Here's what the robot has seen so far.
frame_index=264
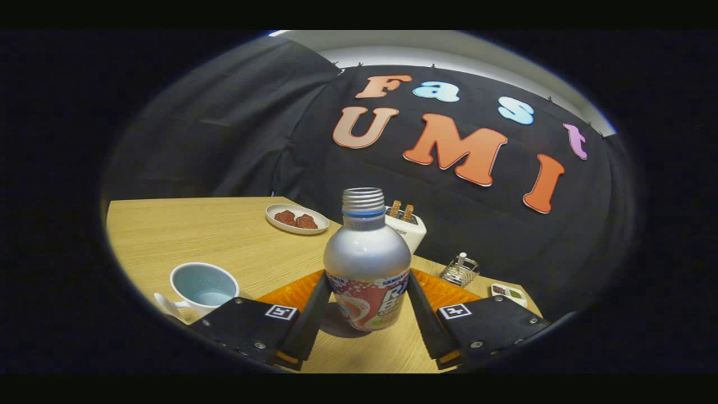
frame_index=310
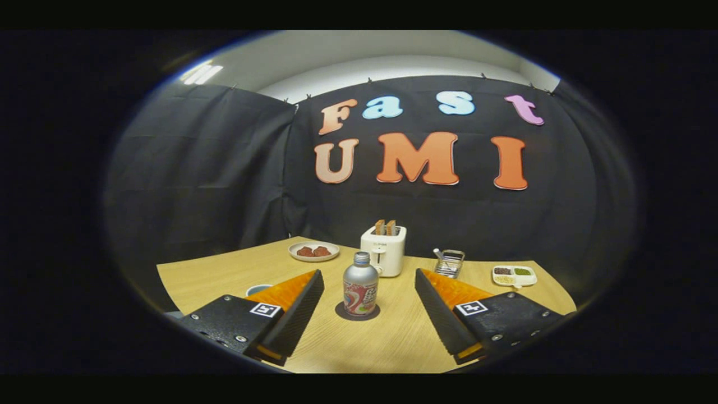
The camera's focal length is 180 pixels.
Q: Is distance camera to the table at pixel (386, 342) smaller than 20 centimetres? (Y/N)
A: N
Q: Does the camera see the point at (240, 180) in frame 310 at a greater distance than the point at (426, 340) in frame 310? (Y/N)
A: Y
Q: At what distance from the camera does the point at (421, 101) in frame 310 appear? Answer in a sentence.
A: The depth of the point at (421, 101) in frame 310 is 71.6 centimetres.
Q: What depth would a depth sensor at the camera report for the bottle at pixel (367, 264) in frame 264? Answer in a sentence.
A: The image puts the bottle at pixel (367, 264) in frame 264 at a depth of 10.6 centimetres.
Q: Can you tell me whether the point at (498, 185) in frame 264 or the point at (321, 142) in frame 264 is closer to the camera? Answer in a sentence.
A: Looking at the point at (498, 185) in frame 264 and the point at (321, 142) in frame 264, what sits nearer the lens is the point at (498, 185) in frame 264.
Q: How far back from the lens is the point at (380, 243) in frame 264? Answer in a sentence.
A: The point at (380, 243) in frame 264 has a depth from the camera of 11.2 centimetres.
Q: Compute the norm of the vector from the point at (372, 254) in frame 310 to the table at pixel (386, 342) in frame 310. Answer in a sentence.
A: The point at (372, 254) in frame 310 and the table at pixel (386, 342) in frame 310 sit about 32.4 centimetres from each other.
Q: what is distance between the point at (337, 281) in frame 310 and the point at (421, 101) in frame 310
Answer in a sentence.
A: The point at (337, 281) in frame 310 and the point at (421, 101) in frame 310 sit about 95.3 centimetres from each other.
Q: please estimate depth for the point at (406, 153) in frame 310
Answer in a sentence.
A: The depth of the point at (406, 153) in frame 310 is 79.7 centimetres.
